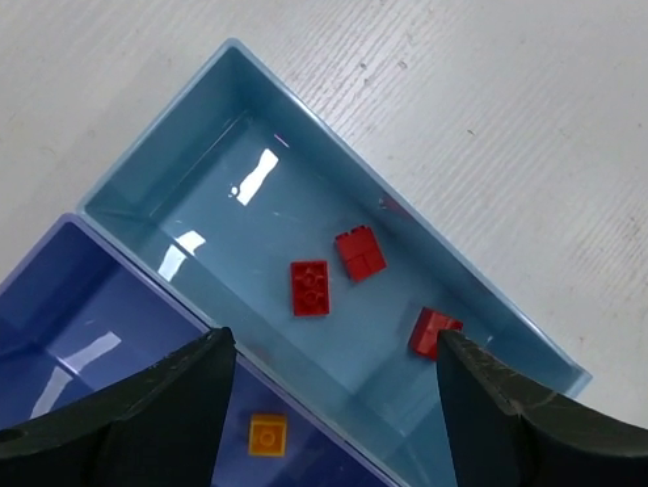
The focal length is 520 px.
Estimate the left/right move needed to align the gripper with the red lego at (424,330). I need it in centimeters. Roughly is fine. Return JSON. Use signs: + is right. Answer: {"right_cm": 4}
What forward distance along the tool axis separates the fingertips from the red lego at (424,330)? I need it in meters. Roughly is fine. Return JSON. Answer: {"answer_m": 0.05}
